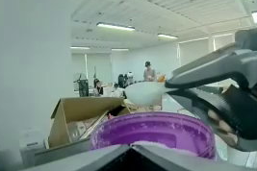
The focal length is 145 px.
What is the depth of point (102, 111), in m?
1.089
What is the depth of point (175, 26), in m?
4.535
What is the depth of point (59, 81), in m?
1.340
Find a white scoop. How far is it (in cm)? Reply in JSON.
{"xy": [144, 93], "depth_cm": 17.1}
